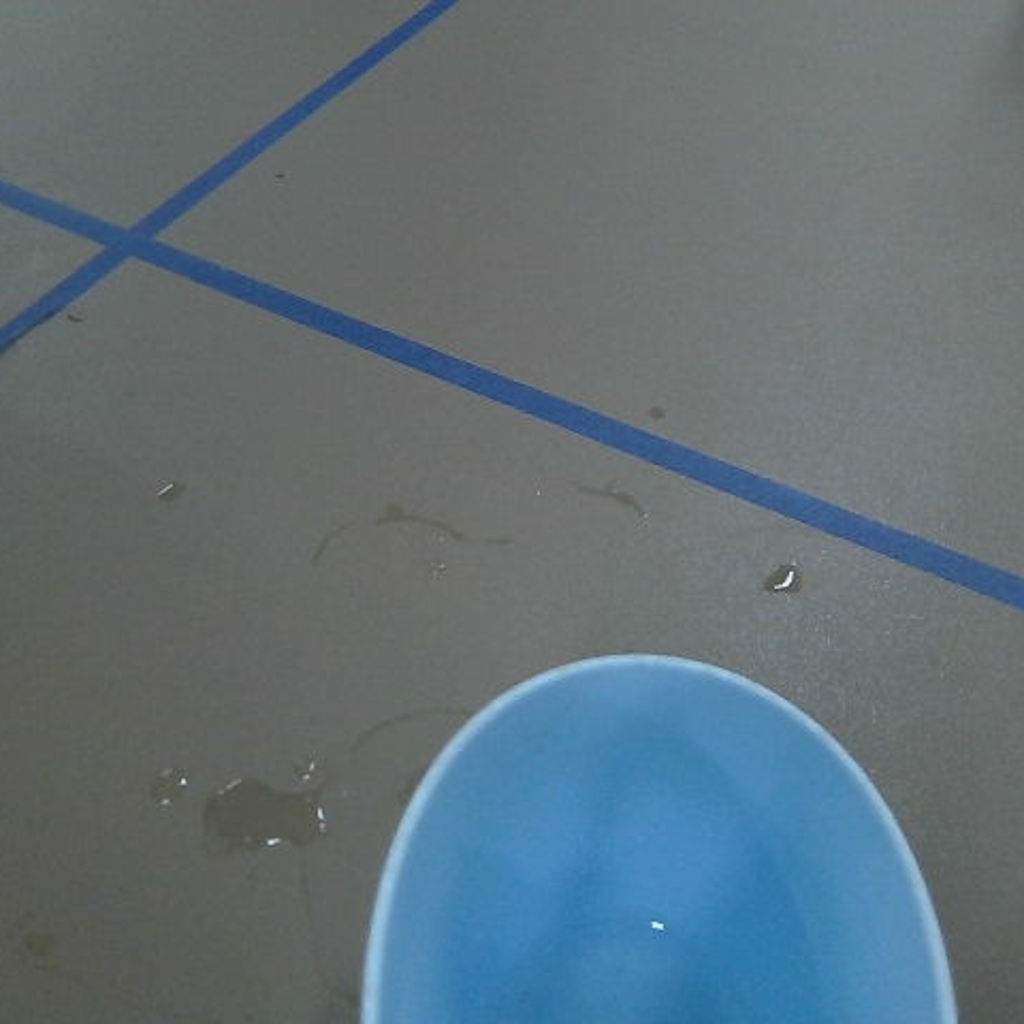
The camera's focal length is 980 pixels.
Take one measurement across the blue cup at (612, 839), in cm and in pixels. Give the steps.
Physical size ≈ 7.7 cm
Edge pixels: (395, 839), (903, 839)
Apparent size = 903 − 395 = 508 px
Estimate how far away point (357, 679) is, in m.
0.238
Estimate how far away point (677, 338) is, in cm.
31.4
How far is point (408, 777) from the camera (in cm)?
22.3
